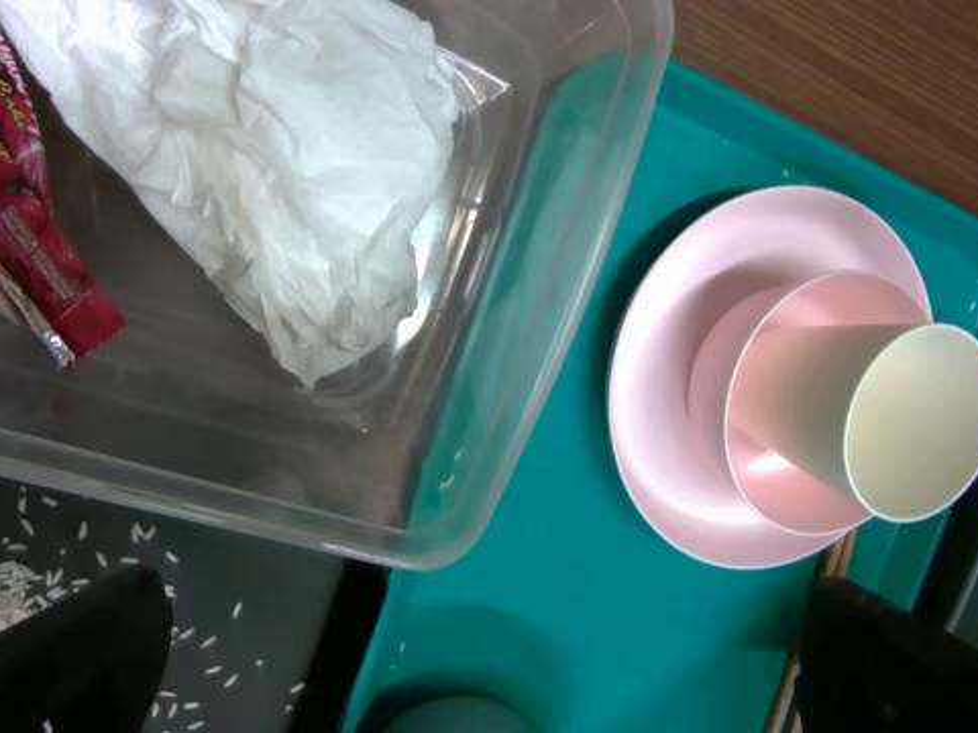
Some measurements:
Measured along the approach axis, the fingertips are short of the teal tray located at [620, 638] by 6.8 in.
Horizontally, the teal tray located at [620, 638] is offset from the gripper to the right.
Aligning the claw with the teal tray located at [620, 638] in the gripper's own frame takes 2.7 in to the right and 8.0 in down.
